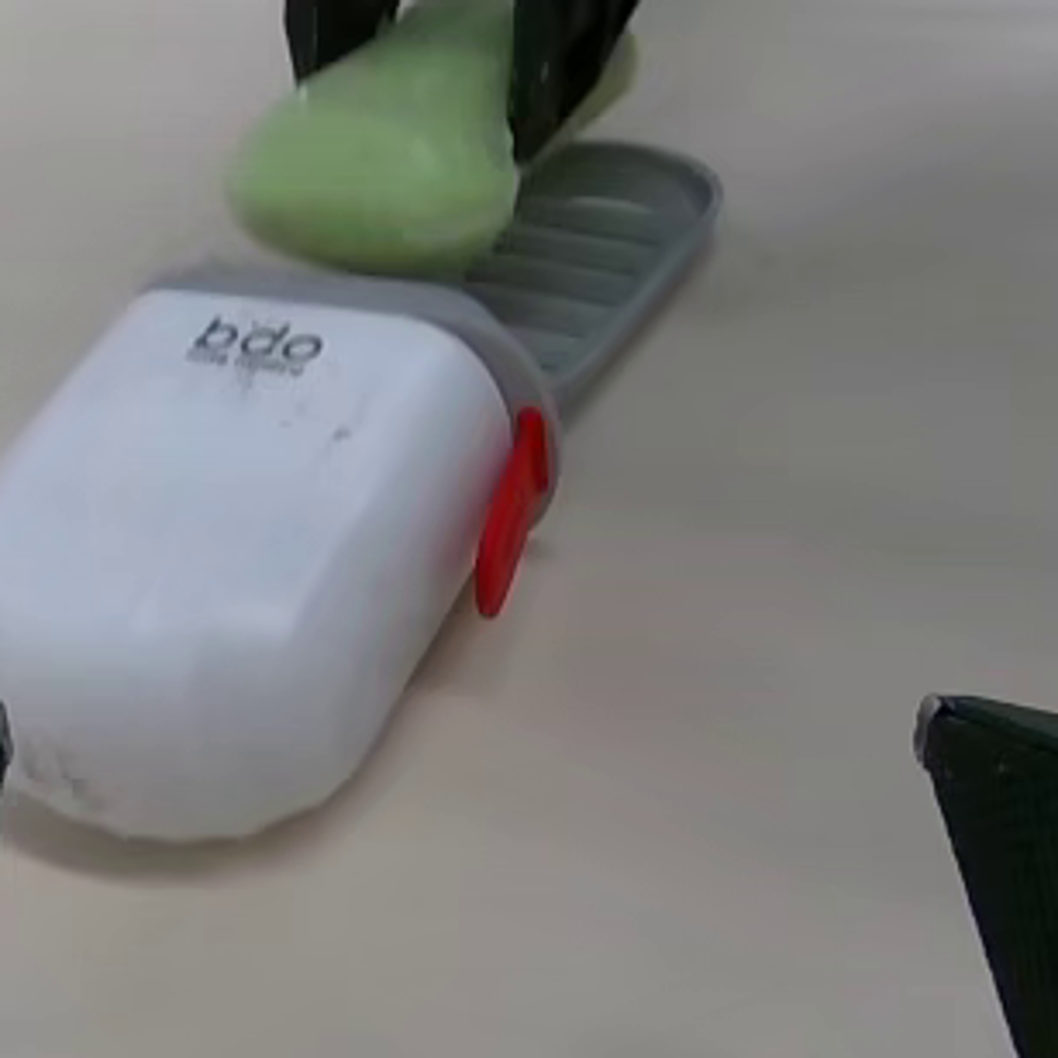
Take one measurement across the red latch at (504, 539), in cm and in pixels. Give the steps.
Physical size ≈ 2.8 cm
Opposite edges: (482, 611), (543, 420)
Size in the image = sqrt((543 - 482)^2 + (611 - 420)^2) = 201 px
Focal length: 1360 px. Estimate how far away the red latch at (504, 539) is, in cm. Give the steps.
Distance from the camera = focal length * physical size / size in the image = 1360 * 2.8 / 201 = 18.9 cm
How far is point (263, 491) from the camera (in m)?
0.170
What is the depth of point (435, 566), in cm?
18.0
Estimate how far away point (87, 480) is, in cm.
17.7
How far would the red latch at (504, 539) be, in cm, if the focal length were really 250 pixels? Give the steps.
Distance from the camera = focal length * physical size / size in the image = 250 * 2.8 / 201 = 3.5 cm
